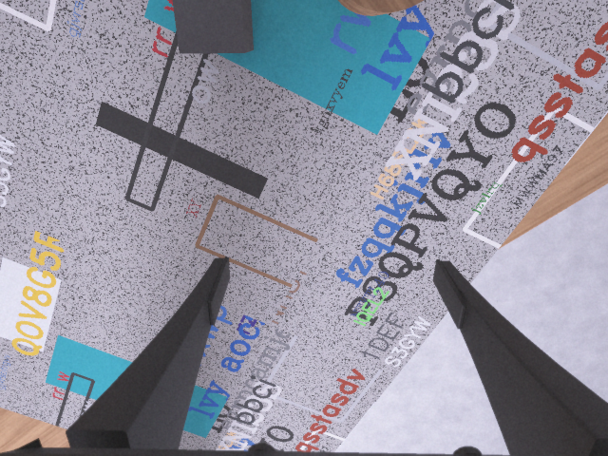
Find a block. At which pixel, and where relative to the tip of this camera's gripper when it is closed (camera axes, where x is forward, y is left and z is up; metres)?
[214, 26], offset (0.022, 0.051, 0.107)

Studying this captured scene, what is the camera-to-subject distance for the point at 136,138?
0.780ft

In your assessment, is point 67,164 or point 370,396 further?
point 370,396

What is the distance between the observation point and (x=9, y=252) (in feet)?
0.903

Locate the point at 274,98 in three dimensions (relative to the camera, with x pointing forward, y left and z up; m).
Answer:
(0.225, 0.016, 0.071)

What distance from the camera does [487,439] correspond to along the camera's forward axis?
1.705 metres

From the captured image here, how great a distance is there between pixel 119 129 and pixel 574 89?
0.817 ft

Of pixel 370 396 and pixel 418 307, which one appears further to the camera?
pixel 370 396

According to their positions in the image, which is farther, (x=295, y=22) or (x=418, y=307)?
(x=418, y=307)

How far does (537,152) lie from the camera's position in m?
0.232

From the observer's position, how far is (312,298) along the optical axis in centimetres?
28.2

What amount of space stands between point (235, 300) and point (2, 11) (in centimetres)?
20.7

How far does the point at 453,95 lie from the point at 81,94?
20.3 centimetres

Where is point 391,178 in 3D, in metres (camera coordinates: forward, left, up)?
(0.242, -0.052, 0.029)

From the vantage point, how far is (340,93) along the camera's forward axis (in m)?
0.223

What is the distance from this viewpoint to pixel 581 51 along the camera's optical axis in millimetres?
209

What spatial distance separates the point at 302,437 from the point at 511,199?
249 mm

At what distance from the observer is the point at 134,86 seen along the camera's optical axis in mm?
225
